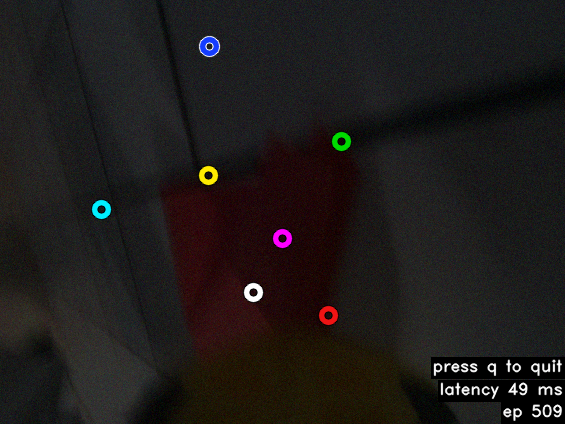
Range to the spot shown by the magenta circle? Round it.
roughly 9cm

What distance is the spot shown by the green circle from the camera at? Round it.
roughly 7cm

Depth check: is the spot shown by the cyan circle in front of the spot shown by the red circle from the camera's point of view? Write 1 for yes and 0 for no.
0

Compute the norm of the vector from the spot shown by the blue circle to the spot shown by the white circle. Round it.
roughly 7cm

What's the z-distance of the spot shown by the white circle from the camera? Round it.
roughly 10cm

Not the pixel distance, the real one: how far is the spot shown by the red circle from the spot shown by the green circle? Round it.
roughly 4cm

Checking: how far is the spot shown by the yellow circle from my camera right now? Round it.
roughly 11cm

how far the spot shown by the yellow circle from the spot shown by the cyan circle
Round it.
roughly 13cm

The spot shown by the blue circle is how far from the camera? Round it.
roughly 9cm

